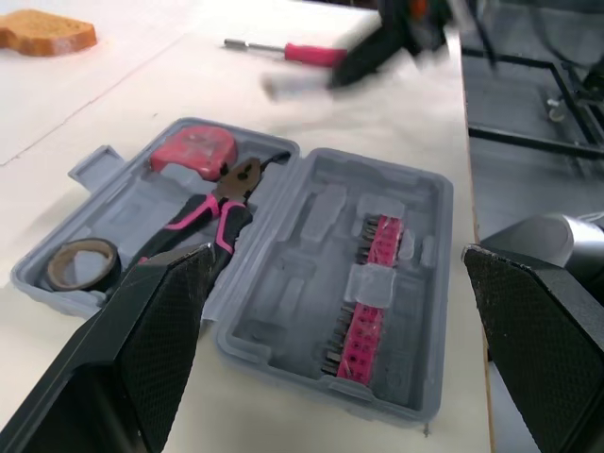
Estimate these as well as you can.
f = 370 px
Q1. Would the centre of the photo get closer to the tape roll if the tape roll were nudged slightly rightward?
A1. yes

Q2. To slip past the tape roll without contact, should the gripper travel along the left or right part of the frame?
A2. right

